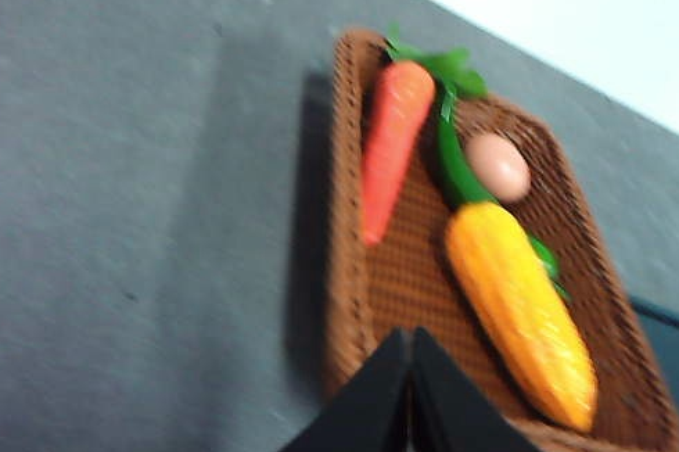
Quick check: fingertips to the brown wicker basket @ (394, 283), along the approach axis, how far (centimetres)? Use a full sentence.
In the gripper's forward direction, the gap from the tips to the brown wicker basket @ (394, 283) measures 21.4 cm.
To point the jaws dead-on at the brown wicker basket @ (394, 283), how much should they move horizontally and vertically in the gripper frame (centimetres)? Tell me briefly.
Move 1.0 cm to the left and 10.3 cm down.
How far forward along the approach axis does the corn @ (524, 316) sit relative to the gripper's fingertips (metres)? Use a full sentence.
Along where the gripper points, the separation between its tips and the corn @ (524, 316) is 0.189 m.
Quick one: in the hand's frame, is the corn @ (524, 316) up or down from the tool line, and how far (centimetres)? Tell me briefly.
Move 11.0 cm down.
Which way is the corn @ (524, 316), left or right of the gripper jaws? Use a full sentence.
To center on the corn @ (524, 316), the arm must translate right.
